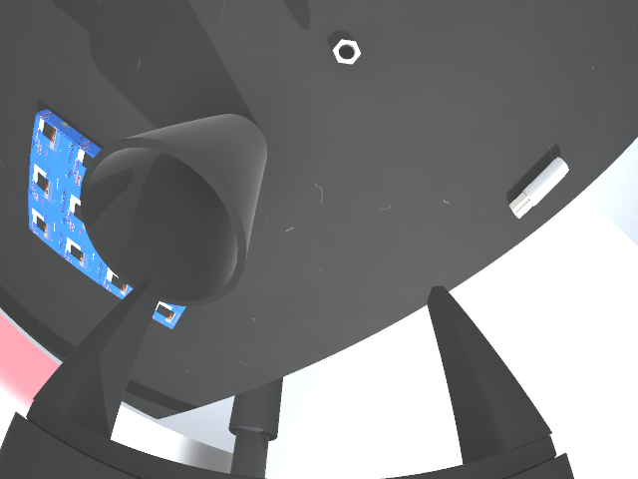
The side of the gripper that the cup is on is the left.
The side of the gripper that the plug is on is the right.
The side of the gripper that the nut is on is the right.
The side of the gripper that the point at (99, 280) is on is the left.
The side of the gripper that the point at (527, 92) is on is the right.
The side of the gripper that the point at (112, 122) is on is the left.
Only counting the approach direction, the nut is forward of the fingertip plane by 93 mm.
Along the gripper's pointing direction, the plug lies ahead of the fingertips by 87 mm.
